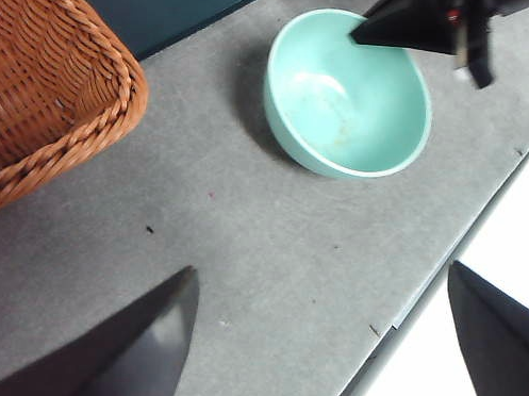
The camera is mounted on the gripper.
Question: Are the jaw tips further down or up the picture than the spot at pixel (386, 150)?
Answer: Down

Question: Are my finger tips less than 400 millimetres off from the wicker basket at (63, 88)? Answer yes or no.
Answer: Yes

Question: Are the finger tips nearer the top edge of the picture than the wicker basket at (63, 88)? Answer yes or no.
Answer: No

